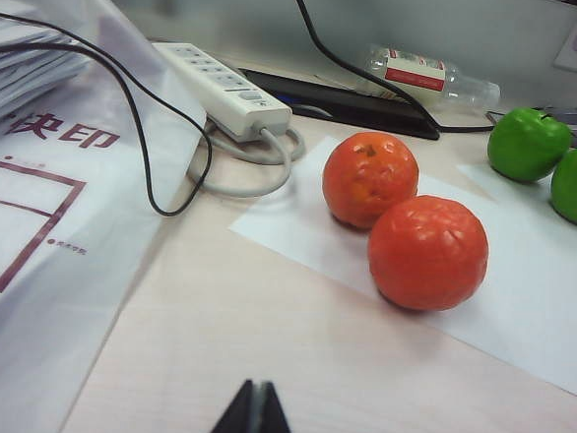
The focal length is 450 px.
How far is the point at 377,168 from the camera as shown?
329 mm

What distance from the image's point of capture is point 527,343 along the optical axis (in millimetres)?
303

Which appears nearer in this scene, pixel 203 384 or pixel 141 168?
pixel 203 384

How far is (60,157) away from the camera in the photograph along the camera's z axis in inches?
12.30

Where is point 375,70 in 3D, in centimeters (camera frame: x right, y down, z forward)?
(11.5, -19.4, 58.6)

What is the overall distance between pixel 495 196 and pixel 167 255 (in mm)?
342

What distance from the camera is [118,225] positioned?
11.34 inches

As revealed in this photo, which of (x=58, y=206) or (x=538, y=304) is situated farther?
(x=538, y=304)

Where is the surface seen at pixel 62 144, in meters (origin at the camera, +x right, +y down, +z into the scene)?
(-0.161, -0.052, 0.324)

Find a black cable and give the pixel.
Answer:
(323, 46)

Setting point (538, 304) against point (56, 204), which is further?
point (538, 304)

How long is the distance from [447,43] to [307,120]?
10.60 inches

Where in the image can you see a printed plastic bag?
(47,219)

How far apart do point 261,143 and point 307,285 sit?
0.195 metres

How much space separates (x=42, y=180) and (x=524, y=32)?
0.631 meters

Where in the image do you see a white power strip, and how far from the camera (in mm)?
(220, 90), 435 mm

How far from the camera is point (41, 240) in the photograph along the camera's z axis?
0.258 meters

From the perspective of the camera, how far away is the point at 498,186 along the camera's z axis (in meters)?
0.485

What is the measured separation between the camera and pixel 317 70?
659 millimetres

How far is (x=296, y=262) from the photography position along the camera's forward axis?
1.059ft
